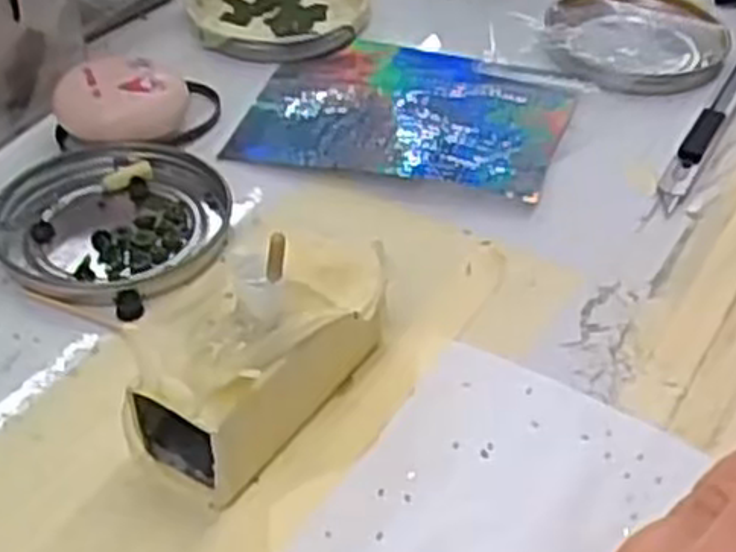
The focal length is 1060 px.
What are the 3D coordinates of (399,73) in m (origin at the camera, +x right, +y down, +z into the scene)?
(0.013, -0.084, 0.443)

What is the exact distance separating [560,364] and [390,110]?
0.142m

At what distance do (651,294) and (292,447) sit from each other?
133 mm

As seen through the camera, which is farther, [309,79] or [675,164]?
[309,79]

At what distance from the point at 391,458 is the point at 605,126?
0.635ft

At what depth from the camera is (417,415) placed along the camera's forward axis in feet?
1.007

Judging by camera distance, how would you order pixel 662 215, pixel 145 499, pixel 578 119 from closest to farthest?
pixel 145 499, pixel 662 215, pixel 578 119

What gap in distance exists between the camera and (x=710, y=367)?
1.053 ft

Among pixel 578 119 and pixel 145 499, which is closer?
pixel 145 499

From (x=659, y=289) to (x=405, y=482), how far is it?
119mm

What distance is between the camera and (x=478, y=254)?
14.22 inches

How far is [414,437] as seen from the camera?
300mm

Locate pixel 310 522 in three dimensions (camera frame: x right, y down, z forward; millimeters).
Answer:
(-15, 65, 277)

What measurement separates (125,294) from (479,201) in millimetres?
129

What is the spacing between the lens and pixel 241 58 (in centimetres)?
46.5

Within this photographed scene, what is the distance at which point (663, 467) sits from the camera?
11.38 inches

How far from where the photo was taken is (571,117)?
426 mm

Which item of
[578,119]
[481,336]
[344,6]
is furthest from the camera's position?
[344,6]

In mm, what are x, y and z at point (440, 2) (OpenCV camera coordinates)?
(35, -131, 513)

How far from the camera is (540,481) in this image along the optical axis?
289 mm

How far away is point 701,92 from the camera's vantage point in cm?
43.9

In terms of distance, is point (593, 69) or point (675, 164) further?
point (593, 69)

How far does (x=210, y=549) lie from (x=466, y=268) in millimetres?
132
